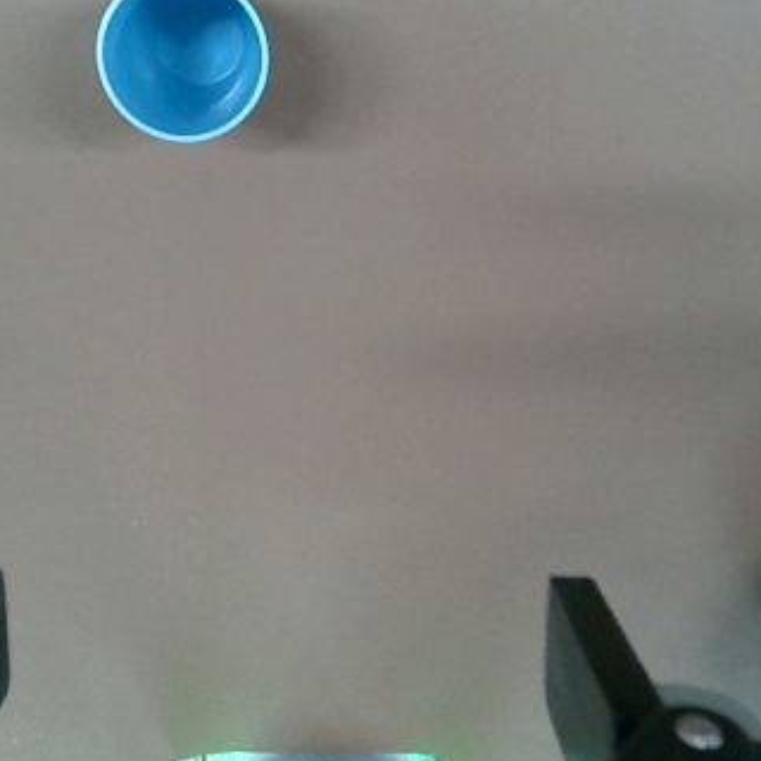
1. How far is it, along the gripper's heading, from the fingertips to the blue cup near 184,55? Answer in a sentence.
Along the gripper's pointing direction, the blue cup near 184,55 lies ahead of the fingertips by 37.8 cm.
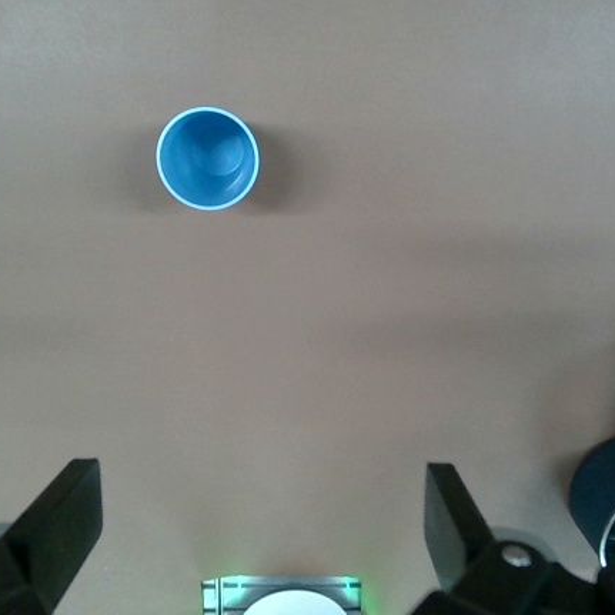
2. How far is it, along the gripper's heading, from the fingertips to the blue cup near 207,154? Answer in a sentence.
Along the gripper's pointing direction, the blue cup near 207,154 lies ahead of the fingertips by 38.0 cm.
